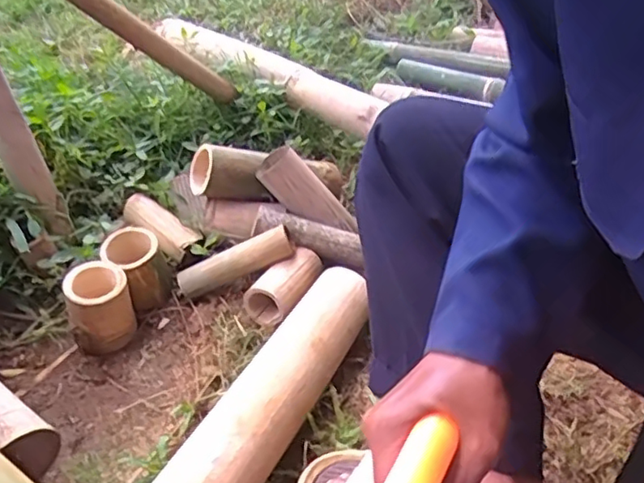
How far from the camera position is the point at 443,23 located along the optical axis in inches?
57.33

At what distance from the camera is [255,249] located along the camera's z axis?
0.838m

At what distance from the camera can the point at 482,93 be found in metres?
1.210

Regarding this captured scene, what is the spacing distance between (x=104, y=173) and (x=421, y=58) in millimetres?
719

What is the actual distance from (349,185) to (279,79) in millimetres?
226

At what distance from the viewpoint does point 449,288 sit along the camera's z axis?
40.9 centimetres

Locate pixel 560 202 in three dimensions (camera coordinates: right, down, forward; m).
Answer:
(0.154, -0.025, 0.384)

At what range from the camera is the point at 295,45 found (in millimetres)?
1258

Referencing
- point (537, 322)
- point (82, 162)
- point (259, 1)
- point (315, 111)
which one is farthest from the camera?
point (259, 1)

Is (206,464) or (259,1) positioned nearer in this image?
(206,464)

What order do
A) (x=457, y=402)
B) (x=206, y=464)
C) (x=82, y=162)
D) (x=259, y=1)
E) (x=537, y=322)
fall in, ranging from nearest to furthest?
(x=457, y=402) < (x=537, y=322) < (x=206, y=464) < (x=82, y=162) < (x=259, y=1)

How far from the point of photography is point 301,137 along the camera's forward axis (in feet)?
3.467

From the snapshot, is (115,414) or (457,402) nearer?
(457,402)

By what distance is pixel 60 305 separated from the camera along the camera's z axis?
2.799ft

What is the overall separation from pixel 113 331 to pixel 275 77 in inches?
20.77

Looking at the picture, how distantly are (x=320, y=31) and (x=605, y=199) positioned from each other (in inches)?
43.71

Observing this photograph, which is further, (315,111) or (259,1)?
(259,1)

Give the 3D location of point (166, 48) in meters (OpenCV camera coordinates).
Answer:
(-0.264, -0.328, 1.008)

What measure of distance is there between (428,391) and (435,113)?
0.290 meters

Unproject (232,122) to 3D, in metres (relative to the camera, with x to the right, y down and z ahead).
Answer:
(-0.162, -0.213, 1.068)

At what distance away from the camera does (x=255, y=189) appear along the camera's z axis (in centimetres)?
91.7

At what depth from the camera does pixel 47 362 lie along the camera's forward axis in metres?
0.798

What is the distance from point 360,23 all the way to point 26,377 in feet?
3.419
